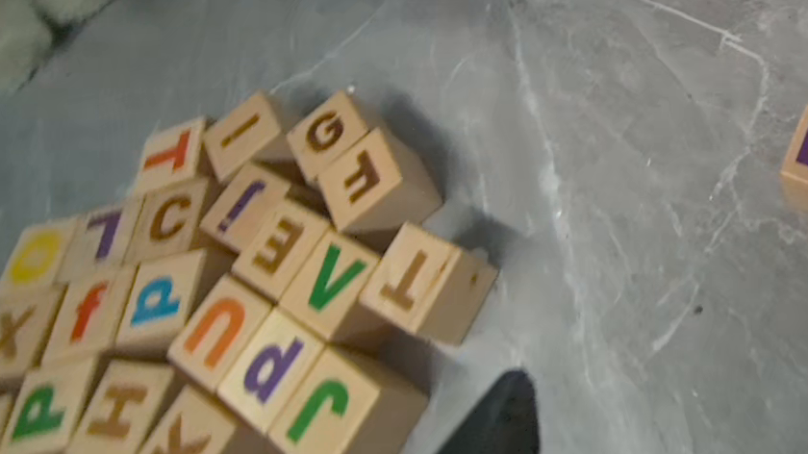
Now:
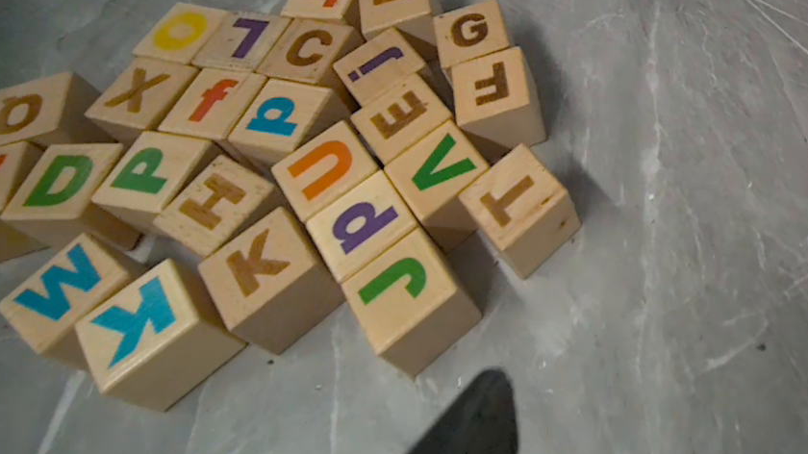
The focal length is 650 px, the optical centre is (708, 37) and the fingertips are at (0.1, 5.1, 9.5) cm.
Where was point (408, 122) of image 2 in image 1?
[288, 250]
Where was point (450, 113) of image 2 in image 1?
[328, 223]
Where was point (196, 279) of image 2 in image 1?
out of view
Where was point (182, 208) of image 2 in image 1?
[89, 430]
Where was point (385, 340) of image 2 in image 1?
out of view
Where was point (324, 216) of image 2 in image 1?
[233, 377]
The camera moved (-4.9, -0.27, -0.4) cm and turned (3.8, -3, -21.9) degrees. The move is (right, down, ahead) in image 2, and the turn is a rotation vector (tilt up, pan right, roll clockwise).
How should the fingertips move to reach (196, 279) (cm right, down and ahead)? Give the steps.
In image 1: out of view, so can't triangulate
Estimated depth ≈ 23.2 cm
Right of the camera ≈ -18.4 cm
Down from the camera ≈ 8.1 cm
From the fingertips = (right, down, depth) − fingertips = (-18.4, 8.1, 23.2) − (0.1, 5.1, 9.5) = (-18.5, 3.0, 13.7) cm
Between the fingers? no
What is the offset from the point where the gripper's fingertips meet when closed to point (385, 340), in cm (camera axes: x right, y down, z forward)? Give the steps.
In image 1: out of view, so can't triangulate
Estimated depth ≈ 21.2 cm
Right of the camera ≈ -10.6 cm
Down from the camera ≈ 9.3 cm
From the fingertips = (right, down, depth) − fingertips = (-10.6, 9.3, 21.2) − (0.1, 5.1, 9.5) = (-10.7, 4.2, 11.7) cm
Between the fingers? no
